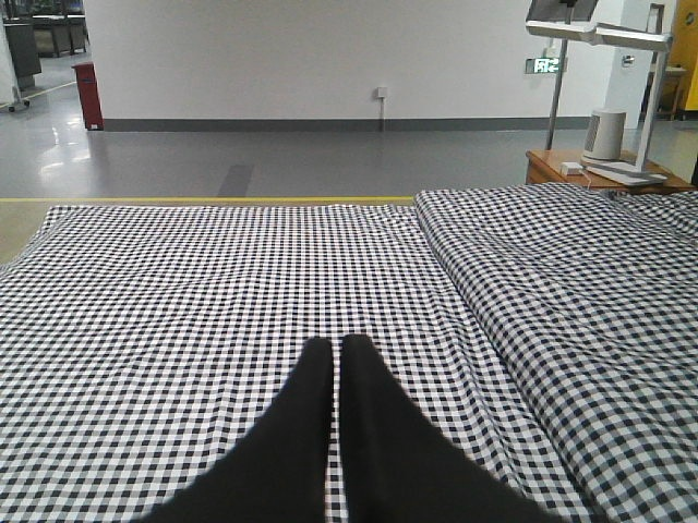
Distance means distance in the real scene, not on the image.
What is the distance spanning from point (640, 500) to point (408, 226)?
91.2 centimetres

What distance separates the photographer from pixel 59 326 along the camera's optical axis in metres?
0.99

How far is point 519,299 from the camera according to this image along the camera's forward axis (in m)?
0.92

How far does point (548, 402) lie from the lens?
2.387 feet

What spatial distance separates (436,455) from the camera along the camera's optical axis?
0.07 m

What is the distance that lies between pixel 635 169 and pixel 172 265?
1.55 metres

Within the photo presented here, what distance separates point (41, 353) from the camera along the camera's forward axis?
0.92 m

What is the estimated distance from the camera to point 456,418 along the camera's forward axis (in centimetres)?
76.0

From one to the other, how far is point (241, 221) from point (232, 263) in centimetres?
25.9

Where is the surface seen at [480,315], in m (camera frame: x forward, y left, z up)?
(0.968, -0.257, -0.136)

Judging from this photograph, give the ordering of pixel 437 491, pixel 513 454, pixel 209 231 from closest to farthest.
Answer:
pixel 437 491 < pixel 513 454 < pixel 209 231

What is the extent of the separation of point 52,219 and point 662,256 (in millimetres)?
1472

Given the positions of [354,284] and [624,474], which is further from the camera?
[354,284]

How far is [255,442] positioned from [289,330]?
900 millimetres

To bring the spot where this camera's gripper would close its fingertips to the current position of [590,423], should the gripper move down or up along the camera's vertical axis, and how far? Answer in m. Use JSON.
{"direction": "down", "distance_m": 0.193}

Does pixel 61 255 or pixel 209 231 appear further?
pixel 209 231

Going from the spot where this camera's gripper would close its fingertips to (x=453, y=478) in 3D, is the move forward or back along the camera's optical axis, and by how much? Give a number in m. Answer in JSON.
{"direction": "back", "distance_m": 0.054}

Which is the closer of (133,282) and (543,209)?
(133,282)

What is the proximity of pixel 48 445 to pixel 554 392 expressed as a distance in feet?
2.21

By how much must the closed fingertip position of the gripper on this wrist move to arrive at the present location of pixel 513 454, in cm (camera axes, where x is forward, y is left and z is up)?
(57.3, -22.4, -24.4)

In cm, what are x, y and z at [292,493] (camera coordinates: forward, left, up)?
(6.4, 0.5, -3.0)

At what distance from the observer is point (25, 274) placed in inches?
46.82

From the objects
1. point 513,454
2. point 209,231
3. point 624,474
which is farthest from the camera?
point 209,231

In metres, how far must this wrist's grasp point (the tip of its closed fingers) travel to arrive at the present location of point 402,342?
0.83

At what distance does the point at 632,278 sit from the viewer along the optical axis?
968 mm

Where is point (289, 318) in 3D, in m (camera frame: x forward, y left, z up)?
(1.004, 0.087, -0.147)

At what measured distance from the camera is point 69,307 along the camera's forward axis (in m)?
1.05
